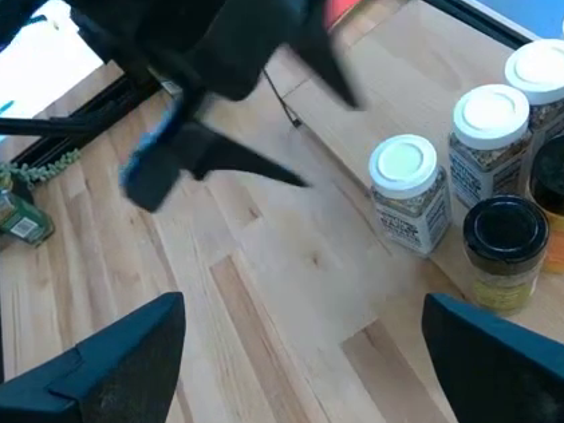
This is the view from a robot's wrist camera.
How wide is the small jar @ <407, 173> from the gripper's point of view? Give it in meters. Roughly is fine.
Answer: Looks like 0.05 m.
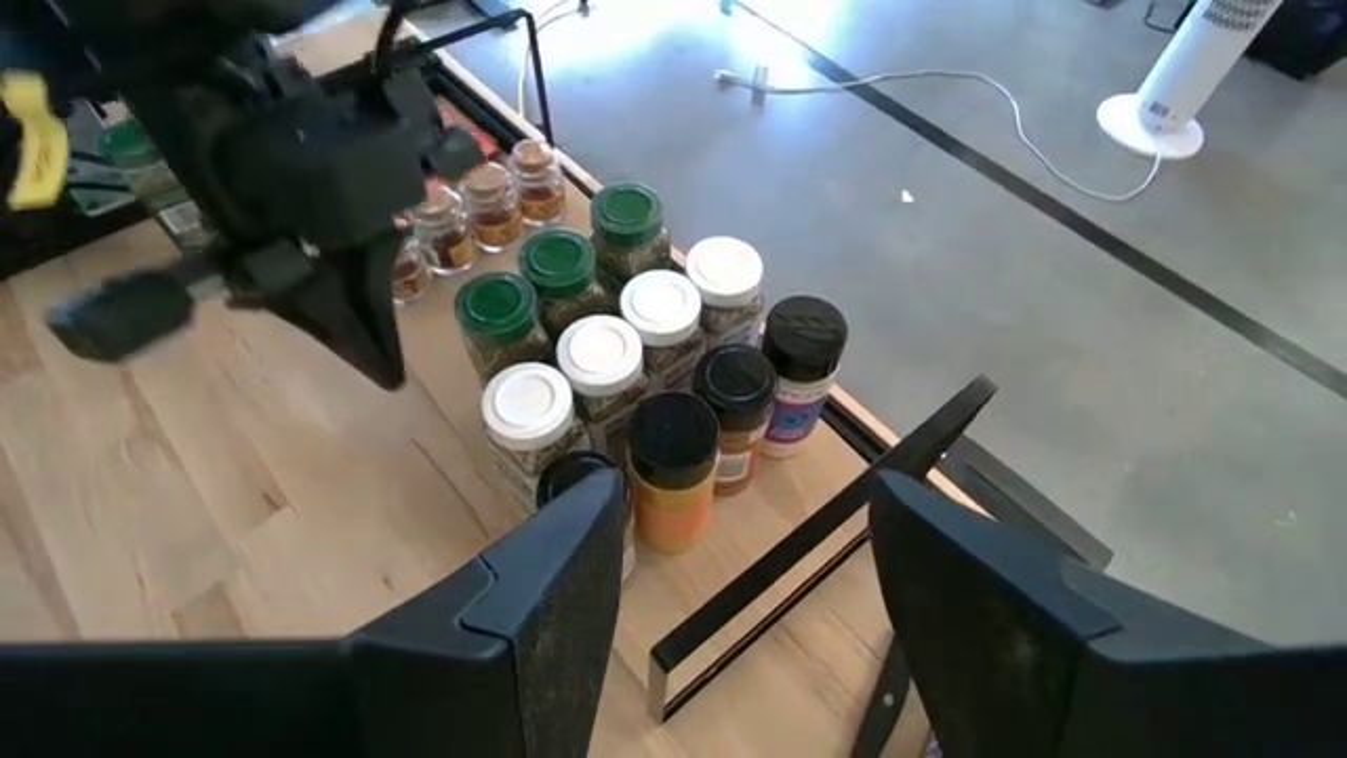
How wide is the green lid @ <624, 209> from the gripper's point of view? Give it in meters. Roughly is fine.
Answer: Looks like 0.04 m.
